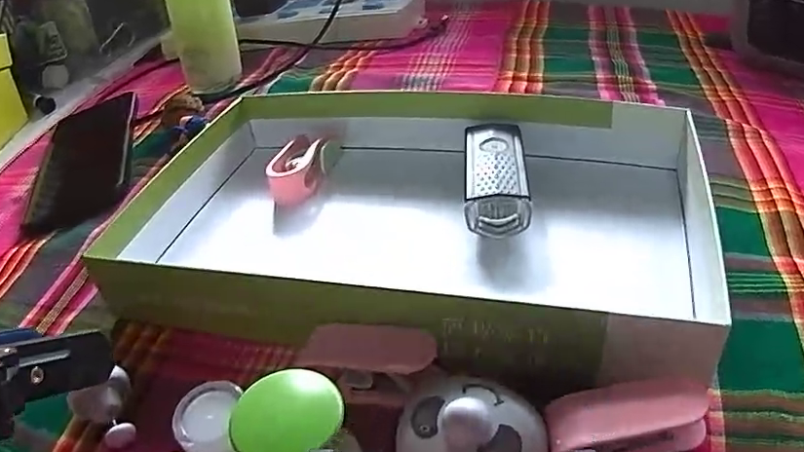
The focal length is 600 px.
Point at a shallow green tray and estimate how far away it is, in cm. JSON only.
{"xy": [414, 314], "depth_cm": 18.5}
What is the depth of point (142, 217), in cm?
24.7
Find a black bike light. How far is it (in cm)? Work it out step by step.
Pixel: (492, 177)
Endpoints: (465, 181), (527, 181)
Apparent size = 527 - 465 = 62 px
Physical size ≈ 2.6 cm
Depth = focal length × physical size / apparent size = 600 × 2.6 / 62 = 25.2 cm
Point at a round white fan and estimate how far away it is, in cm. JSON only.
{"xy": [472, 441], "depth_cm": 16.1}
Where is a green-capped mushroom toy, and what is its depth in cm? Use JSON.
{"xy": [287, 412], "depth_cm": 16.1}
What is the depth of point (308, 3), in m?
0.497
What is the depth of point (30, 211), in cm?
30.5
